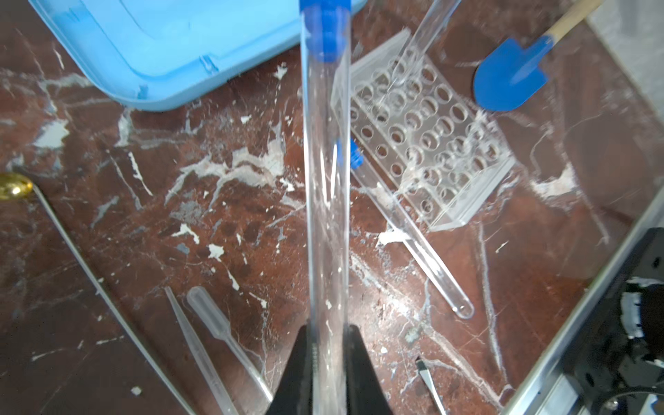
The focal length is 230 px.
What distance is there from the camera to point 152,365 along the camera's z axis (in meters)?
0.138

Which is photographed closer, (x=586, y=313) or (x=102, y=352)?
(x=102, y=352)

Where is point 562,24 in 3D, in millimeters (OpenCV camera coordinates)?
(260, -192, 261)

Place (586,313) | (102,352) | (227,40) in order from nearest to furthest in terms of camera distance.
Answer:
(102,352) → (227,40) → (586,313)

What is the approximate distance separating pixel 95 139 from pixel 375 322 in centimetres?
22.7

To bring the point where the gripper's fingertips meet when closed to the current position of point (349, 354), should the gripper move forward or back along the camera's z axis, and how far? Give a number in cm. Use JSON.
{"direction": "back", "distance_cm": 1.9}

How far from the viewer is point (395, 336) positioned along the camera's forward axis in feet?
0.573

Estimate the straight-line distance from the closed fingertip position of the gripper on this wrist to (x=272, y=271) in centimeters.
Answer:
8.1

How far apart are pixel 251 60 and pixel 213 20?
0.046 m

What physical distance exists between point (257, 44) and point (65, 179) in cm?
15.8

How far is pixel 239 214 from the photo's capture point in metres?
0.167

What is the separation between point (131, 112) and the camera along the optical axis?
163mm

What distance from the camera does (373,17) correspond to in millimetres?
228

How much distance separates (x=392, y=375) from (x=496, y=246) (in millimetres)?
139

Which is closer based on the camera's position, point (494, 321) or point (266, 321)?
point (266, 321)

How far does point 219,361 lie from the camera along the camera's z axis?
0.147 meters

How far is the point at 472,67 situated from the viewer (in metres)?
0.245

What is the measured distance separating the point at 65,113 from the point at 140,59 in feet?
0.191

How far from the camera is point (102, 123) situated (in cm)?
15.8

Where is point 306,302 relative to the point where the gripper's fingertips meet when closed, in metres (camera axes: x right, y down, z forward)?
(-0.017, 0.012, 0.071)

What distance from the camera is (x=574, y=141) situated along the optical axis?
0.846ft

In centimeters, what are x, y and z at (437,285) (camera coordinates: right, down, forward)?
(8.7, 6.0, 18.9)

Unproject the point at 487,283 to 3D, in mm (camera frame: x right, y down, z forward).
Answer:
(134, 62, 200)

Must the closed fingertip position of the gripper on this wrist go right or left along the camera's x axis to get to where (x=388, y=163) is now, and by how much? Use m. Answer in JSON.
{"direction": "right", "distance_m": 0.050}

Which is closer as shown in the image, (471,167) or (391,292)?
(391,292)

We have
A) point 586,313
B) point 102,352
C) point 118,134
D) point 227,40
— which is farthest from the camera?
point 586,313

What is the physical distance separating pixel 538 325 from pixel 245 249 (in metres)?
0.254
